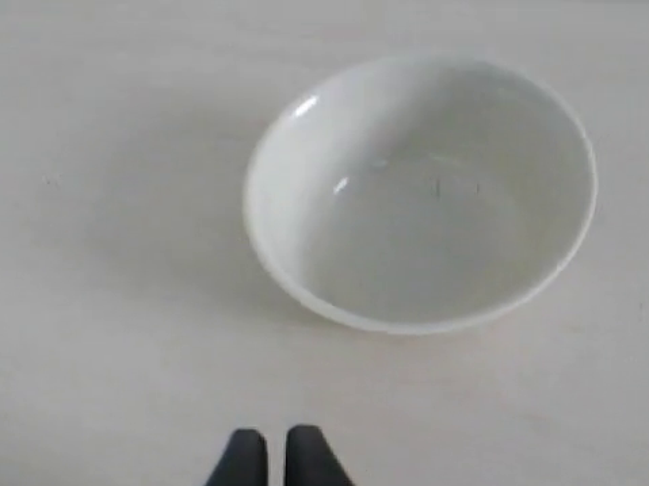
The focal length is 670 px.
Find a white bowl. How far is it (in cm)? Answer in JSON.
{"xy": [422, 188], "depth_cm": 31.5}
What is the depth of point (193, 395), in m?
0.283
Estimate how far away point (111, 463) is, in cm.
27.4
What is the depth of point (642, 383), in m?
0.251
